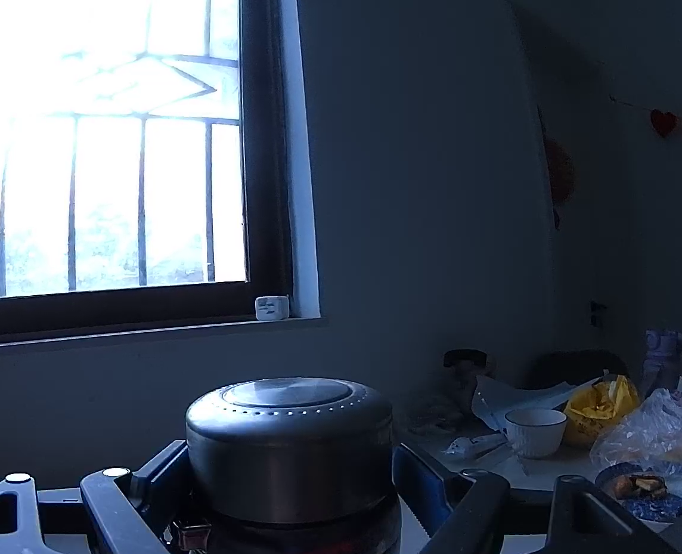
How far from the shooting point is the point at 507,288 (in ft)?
3.812

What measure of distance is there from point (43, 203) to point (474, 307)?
1.005m

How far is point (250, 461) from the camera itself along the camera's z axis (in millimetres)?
96

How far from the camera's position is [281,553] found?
3.64 inches

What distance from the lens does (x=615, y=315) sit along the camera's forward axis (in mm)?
1740

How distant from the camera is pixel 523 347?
1.195 meters

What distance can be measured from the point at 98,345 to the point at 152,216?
30.7cm

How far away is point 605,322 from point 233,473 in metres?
2.059

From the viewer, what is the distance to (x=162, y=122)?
855 mm

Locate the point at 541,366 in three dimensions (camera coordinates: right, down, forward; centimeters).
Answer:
(60.3, 24.6, 121.3)

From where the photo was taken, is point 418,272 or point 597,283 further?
point 597,283

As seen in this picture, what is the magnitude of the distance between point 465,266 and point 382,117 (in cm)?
41.0

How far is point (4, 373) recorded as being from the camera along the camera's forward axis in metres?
0.535

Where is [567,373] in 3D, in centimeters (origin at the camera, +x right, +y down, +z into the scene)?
(67.4, 25.8, 116.7)

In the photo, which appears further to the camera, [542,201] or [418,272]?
[542,201]

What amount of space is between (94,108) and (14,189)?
23.7 centimetres

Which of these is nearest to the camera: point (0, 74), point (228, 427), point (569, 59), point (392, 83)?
point (228, 427)

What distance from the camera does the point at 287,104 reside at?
946 mm

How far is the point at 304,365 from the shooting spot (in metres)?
0.831

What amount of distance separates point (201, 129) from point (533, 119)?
3.417 feet

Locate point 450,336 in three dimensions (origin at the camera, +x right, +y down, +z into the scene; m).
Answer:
(0.265, 0.137, 1.037)

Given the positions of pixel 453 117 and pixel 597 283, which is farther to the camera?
pixel 597 283

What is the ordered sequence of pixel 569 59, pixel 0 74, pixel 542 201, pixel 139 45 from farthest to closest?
pixel 569 59
pixel 542 201
pixel 139 45
pixel 0 74
